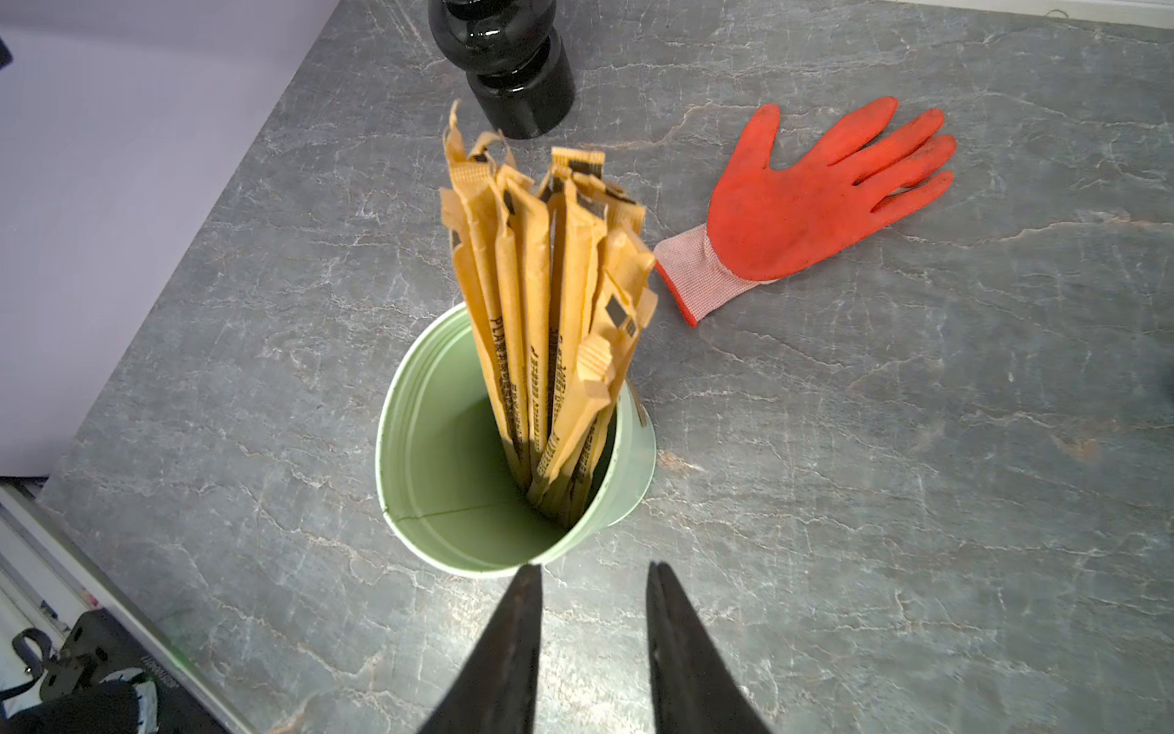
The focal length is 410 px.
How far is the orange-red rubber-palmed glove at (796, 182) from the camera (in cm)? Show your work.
Actual size: about 13.0 cm
Edge pixels: (758, 109), (833, 254)
Apparent size = sqrt((833 - 758)^2 + (254 - 109)^2) = 163 px
Distance = focal length * actual size / apparent size = 410 * 13.0 / 163 = 32.7 cm
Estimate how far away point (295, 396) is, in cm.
37.8
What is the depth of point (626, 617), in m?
0.272
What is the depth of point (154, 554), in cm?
36.9
